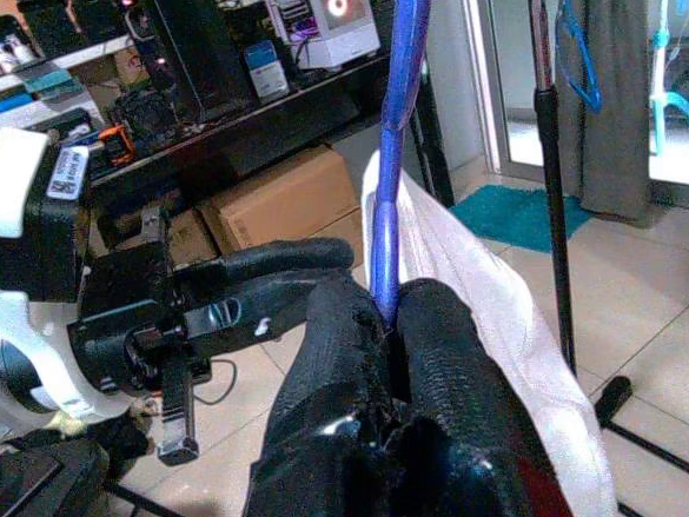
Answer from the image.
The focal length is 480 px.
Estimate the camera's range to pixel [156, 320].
174 mm.

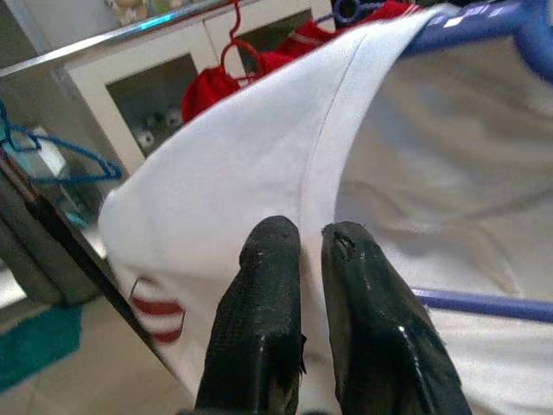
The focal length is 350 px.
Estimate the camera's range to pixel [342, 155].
105 mm.

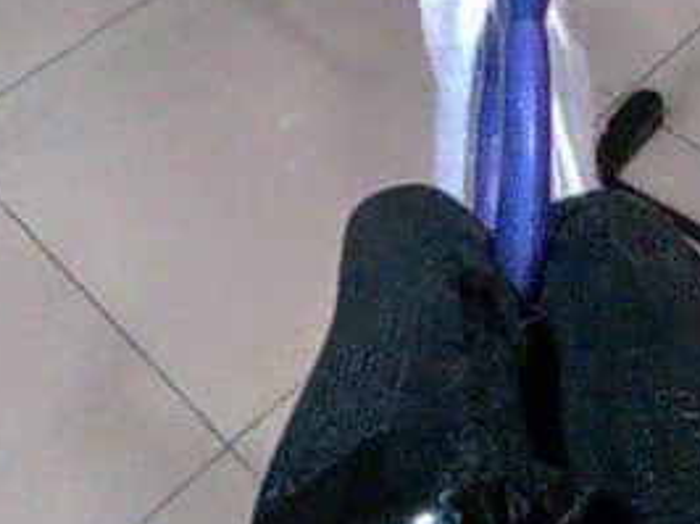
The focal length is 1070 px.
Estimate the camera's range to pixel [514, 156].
92 mm.

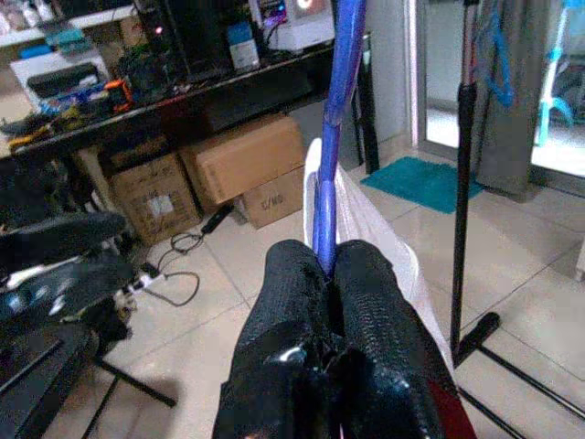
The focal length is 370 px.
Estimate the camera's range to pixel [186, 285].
1387 mm.

